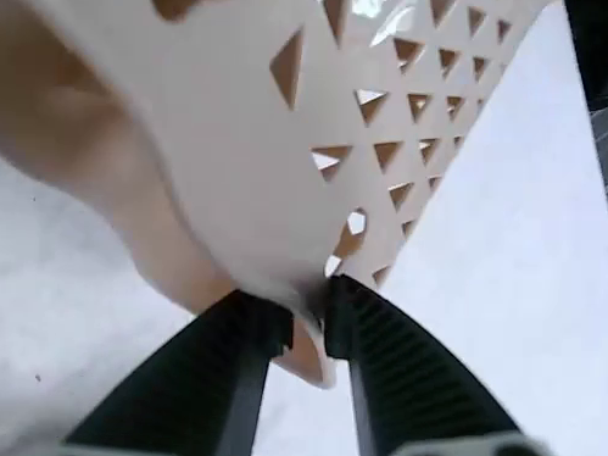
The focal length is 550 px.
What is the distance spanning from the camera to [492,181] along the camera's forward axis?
0.265 meters

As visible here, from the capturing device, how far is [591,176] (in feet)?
0.985

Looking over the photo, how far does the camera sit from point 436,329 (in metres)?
0.258

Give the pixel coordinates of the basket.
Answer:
(401, 76)

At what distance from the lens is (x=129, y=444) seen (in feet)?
0.273

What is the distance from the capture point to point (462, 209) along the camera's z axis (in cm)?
25.7

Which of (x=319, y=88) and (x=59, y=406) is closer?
(x=319, y=88)

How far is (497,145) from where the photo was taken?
0.863 ft

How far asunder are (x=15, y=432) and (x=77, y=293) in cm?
4.6

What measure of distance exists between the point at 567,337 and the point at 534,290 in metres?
0.043

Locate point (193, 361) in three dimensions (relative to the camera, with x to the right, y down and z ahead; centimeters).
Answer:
(-2.0, 2.4, 10.2)

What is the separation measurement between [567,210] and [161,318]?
221 millimetres

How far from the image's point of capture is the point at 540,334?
0.296m

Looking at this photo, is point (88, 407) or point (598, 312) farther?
point (598, 312)

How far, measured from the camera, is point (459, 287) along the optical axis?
26.3cm

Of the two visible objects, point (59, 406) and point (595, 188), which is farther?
point (595, 188)

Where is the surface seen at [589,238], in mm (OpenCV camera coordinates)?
(163, 6, 306)

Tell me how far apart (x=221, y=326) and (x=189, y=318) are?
0.299ft
